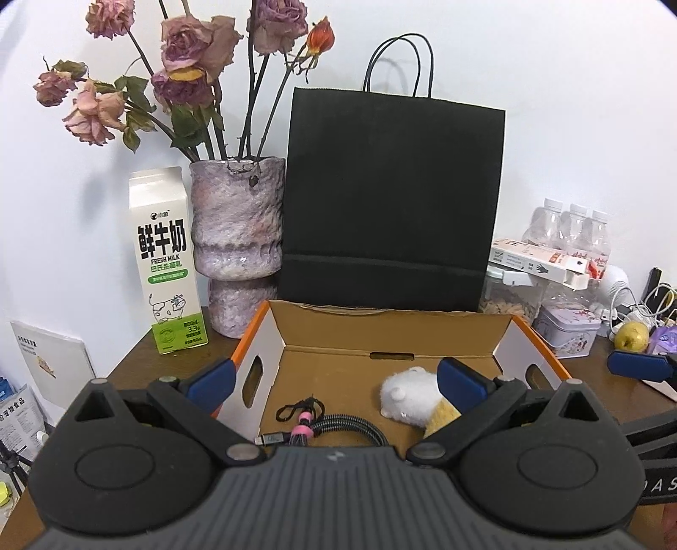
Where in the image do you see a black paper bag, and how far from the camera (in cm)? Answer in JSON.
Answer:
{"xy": [389, 199], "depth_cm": 34.9}

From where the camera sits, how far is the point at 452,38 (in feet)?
1.152

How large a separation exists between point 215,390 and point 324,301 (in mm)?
279

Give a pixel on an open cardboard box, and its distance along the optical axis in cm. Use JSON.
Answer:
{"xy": [394, 322], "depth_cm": 38.4}

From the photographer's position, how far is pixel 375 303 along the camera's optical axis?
39.0 cm

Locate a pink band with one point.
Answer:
(302, 431)

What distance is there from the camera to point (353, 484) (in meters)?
0.050

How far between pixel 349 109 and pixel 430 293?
0.241 m

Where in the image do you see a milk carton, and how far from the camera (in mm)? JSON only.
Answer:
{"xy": [167, 262], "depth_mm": 338}

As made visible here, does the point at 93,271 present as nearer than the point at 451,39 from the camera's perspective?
No

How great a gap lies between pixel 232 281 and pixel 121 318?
0.375 m

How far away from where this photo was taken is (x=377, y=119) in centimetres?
31.9

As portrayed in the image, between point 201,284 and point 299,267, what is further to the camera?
point 201,284

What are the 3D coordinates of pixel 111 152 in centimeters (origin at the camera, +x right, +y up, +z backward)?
(-41.2, 23.7, -43.2)

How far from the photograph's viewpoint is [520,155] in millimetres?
415

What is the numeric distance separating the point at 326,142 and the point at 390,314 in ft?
0.711

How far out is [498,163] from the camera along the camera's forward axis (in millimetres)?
312

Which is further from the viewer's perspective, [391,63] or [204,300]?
[204,300]

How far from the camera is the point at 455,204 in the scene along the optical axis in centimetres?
34.1

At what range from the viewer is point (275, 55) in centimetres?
37.7

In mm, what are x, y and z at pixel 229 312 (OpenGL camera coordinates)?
(-144, -40, -407)
